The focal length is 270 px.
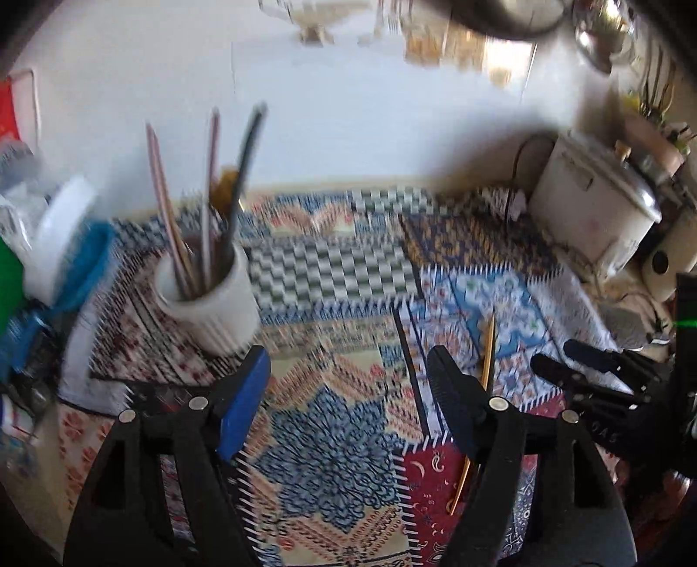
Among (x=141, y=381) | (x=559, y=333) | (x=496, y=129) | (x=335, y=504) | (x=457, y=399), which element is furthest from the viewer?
(x=496, y=129)

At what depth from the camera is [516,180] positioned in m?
0.440

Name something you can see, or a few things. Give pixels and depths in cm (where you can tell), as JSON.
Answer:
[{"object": "white lid", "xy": [70, 248]}, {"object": "patterned cloth", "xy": [330, 418], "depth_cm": 22.3}, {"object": "white cup", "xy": [214, 300], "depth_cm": 18.7}, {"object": "dark pan", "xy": [500, 13]}, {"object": "white rice cooker", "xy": [592, 209]}]

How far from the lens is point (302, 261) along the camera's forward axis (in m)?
0.336

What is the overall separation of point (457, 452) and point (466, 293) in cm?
19.7

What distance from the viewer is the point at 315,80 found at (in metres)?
0.264

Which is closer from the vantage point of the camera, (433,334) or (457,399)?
(457,399)

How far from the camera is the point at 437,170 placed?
41.1cm

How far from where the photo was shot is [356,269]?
333mm

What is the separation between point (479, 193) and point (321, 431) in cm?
42.1

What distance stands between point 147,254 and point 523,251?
617mm

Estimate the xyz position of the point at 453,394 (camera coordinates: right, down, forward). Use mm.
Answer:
(37, 39, 83)

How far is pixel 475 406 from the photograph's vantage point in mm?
73

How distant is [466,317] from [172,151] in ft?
1.480

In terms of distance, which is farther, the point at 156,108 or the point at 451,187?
the point at 451,187

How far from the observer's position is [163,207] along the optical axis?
0.640 feet

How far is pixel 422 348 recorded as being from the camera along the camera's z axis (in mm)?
275

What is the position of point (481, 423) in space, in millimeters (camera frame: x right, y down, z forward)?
(41, 44, 67)
